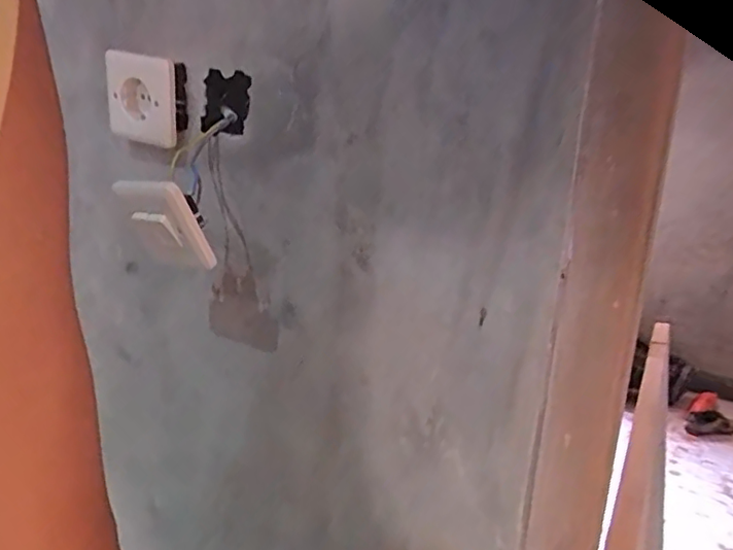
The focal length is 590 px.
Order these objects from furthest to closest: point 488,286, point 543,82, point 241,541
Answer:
point 241,541 → point 488,286 → point 543,82

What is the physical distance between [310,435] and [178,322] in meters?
0.181

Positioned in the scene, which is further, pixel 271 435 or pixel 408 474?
pixel 271 435

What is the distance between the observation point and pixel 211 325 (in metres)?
0.580

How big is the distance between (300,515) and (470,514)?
17.8 cm

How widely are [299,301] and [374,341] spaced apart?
0.081m

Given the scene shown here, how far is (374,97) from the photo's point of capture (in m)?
0.458

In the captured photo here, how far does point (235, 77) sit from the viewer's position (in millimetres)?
523

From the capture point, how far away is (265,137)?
0.519 meters

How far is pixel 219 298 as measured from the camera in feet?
1.868

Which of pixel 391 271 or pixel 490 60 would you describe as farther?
pixel 391 271

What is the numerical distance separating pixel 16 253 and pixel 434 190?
12.32 inches

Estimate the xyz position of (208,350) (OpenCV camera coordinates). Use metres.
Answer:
(-0.158, 0.076, 0.587)

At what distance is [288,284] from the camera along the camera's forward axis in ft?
1.740

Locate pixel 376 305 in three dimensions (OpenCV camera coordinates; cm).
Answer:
(0.8, 2.5, 48.8)

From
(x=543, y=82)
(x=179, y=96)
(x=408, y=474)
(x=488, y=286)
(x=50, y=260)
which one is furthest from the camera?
(x=179, y=96)

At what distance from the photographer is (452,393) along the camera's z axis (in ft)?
1.543

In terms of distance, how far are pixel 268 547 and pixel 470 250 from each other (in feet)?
1.228

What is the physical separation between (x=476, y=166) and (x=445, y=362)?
6.11 inches

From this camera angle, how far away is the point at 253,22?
50.2 centimetres

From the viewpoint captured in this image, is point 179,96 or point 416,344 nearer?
point 416,344

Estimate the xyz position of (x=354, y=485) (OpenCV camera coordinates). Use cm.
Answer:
(-1.1, 18.9, 52.7)

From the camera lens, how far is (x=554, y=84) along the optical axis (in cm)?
38.7
